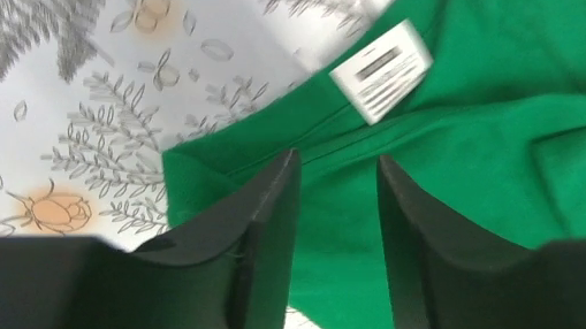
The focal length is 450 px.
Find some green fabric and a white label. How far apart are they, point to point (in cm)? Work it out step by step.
Green fabric: at (558, 121), depth ≈ 18.7 cm
White label: at (387, 69), depth ≈ 16.8 cm
Difference across the image ≈ 7.6 cm
Depth difference = 18.7 − 16.8 = 1.9 cm
Distance = √(difference across the image² + depth difference²) = √(7.6² + 1.9²) = 7.8 cm
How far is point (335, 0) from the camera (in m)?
0.16
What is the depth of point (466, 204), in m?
0.20
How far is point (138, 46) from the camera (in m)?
0.15
